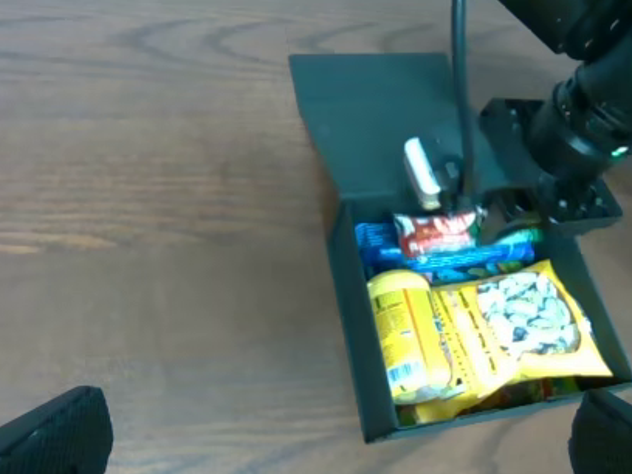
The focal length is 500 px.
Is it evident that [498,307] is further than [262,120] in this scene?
No

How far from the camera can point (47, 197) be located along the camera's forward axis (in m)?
0.456

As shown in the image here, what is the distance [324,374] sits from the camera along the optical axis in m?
0.417

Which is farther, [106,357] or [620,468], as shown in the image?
[106,357]

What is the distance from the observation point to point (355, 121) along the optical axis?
0.536 m

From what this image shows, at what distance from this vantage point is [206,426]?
387mm

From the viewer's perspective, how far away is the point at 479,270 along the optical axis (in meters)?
0.445

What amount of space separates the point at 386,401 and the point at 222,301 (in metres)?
0.166

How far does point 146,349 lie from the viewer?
40.8 centimetres

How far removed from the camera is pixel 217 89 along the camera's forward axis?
0.539 metres

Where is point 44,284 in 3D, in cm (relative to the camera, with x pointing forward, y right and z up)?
(42.1, -22.3, -3.9)

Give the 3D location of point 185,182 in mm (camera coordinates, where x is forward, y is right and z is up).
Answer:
(482, -123, 52)

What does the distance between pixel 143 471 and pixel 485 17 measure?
64.5 cm

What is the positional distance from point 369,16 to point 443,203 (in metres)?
0.408

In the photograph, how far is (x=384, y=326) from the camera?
0.371m

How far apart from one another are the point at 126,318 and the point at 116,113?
0.701 ft

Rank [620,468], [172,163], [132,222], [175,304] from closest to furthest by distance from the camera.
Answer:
[620,468]
[175,304]
[132,222]
[172,163]

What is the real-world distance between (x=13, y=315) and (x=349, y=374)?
274 mm

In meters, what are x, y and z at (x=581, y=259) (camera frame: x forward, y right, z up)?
(0.420, 0.228, -0.019)

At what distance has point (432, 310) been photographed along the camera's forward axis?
0.389m

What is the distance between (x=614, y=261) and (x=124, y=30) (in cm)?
57.9

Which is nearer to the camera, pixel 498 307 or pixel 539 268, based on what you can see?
pixel 498 307

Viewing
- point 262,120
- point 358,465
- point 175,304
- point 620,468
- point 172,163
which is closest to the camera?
point 620,468
